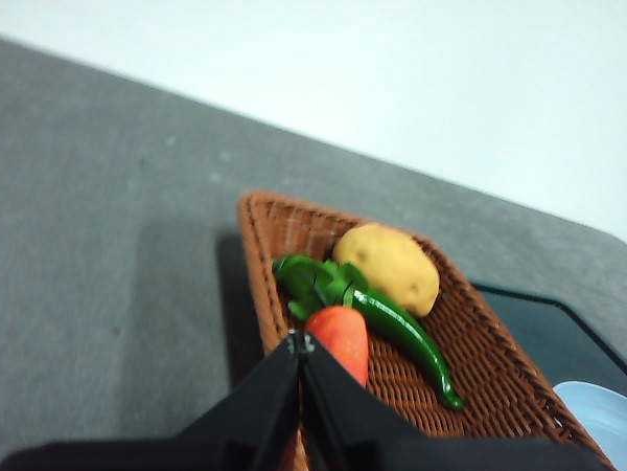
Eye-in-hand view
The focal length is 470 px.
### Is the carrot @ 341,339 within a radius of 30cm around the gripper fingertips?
Yes

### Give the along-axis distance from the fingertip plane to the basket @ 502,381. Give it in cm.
15.7cm

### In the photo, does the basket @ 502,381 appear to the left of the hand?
No

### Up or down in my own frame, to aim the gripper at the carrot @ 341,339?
Down

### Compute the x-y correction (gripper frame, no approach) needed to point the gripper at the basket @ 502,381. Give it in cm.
13.6cm to the right and 12.3cm down

